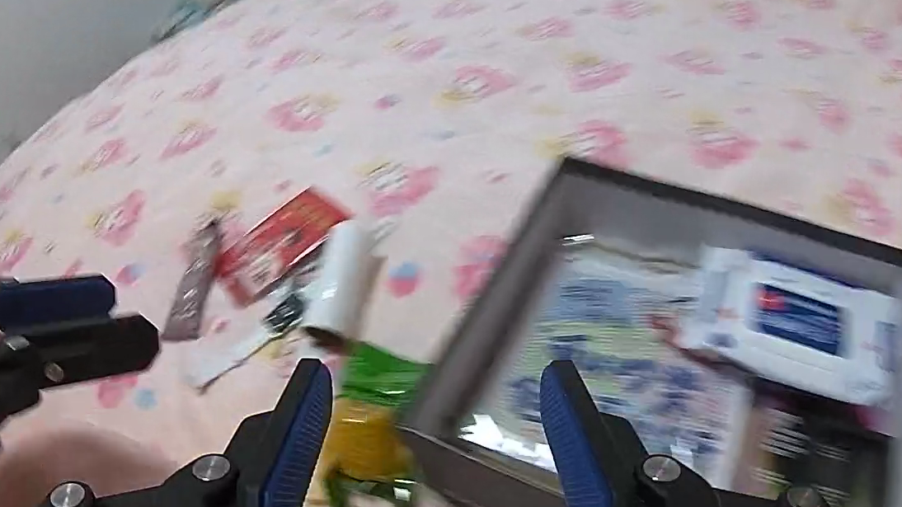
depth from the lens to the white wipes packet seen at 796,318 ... 269 millimeters
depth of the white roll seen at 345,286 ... 399 millimeters
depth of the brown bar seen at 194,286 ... 444 millimeters
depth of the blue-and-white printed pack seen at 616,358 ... 309 millimeters
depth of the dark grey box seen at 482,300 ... 291 millimeters
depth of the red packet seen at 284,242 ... 471 millimeters
